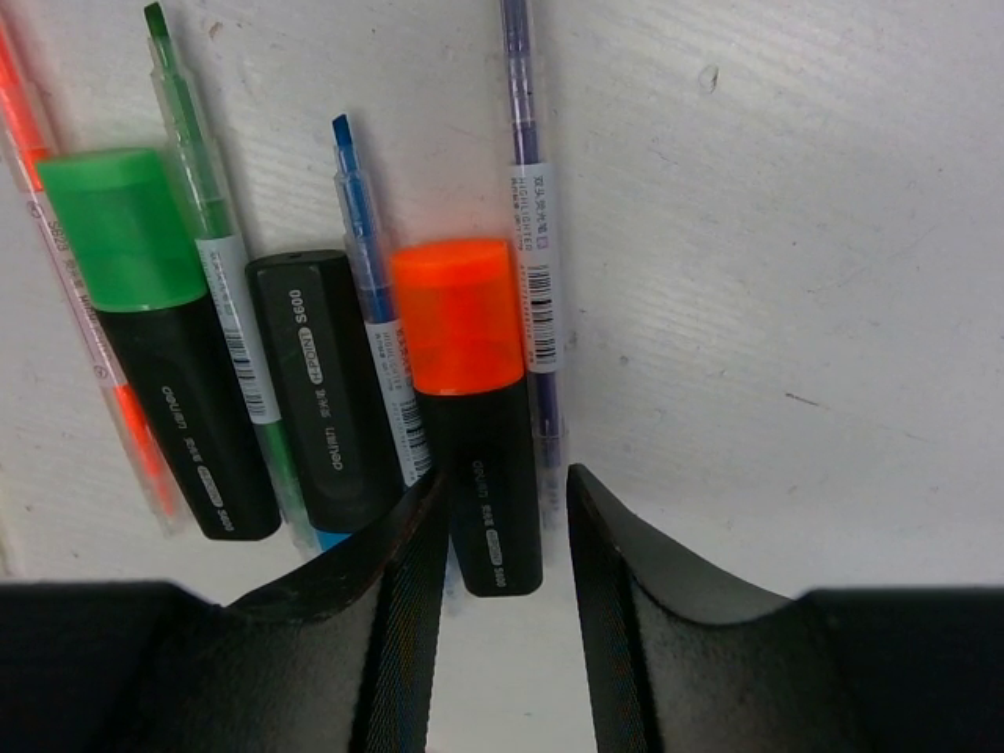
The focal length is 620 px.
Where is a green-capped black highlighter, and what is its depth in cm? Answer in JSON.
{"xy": [143, 300], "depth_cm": 13.6}
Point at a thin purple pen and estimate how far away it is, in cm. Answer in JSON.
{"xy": [526, 236], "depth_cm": 13.3}
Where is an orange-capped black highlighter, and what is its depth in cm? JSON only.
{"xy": [472, 394], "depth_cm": 14.4}
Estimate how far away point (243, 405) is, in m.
0.158
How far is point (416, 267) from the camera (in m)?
0.132
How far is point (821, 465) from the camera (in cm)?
16.9
